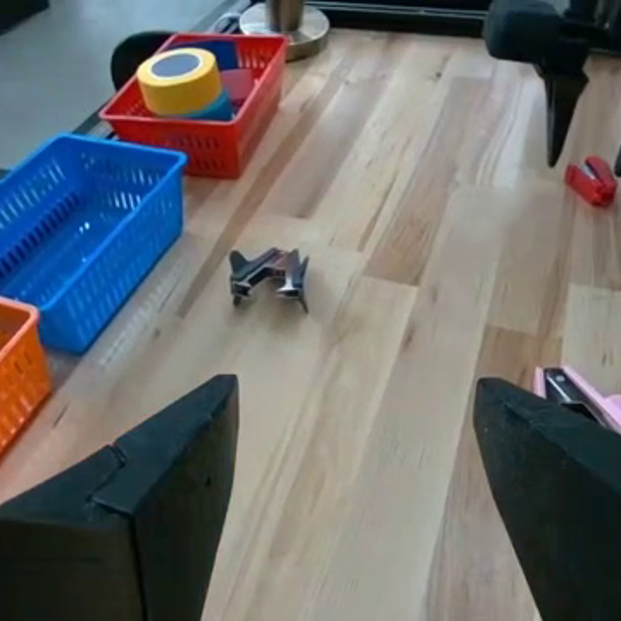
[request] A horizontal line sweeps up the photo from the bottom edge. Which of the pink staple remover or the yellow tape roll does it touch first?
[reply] the pink staple remover
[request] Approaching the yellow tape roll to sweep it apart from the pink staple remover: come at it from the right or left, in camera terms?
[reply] right
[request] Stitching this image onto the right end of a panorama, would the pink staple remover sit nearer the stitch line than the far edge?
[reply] no
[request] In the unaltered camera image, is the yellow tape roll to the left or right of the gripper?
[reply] left
